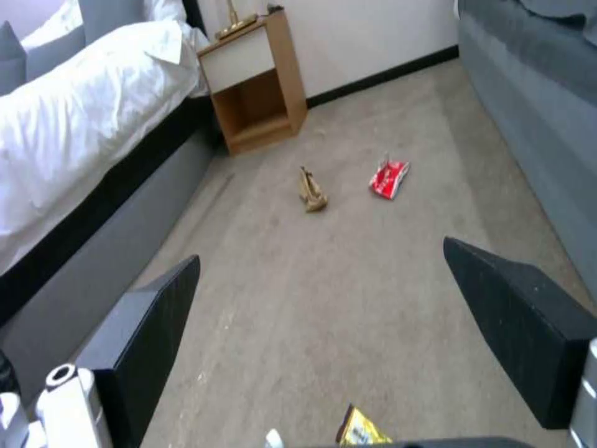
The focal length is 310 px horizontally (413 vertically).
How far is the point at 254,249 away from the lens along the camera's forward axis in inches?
38.21

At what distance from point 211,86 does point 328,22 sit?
66.1 centimetres

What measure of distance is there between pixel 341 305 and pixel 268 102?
135.4cm

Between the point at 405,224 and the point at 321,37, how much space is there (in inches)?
45.41

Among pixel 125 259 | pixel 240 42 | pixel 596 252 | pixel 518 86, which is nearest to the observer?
pixel 596 252

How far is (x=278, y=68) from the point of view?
1.47 meters

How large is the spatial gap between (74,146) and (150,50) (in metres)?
0.51

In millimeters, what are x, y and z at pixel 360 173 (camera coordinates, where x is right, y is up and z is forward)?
(216, 123, 1070)

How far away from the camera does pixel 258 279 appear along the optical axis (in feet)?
2.81

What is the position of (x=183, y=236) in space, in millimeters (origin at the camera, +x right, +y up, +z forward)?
(-457, -48, 1214)

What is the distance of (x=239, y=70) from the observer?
4.898ft

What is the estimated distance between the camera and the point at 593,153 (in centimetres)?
41.0

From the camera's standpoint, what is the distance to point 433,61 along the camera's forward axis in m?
1.58

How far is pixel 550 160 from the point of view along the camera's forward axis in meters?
0.56

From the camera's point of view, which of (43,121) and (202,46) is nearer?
(43,121)

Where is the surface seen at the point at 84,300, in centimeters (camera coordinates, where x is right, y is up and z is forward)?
(-66.7, -18.8, 94.9)

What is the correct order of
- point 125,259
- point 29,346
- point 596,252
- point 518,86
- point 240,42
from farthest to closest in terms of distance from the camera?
point 240,42 > point 125,259 > point 29,346 > point 518,86 > point 596,252

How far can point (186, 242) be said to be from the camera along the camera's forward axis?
1170 mm

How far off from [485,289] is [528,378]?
0.080 feet

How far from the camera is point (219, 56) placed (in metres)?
1.48

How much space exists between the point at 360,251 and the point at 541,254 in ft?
1.22

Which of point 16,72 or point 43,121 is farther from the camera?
point 16,72

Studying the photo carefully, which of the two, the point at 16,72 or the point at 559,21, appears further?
the point at 16,72
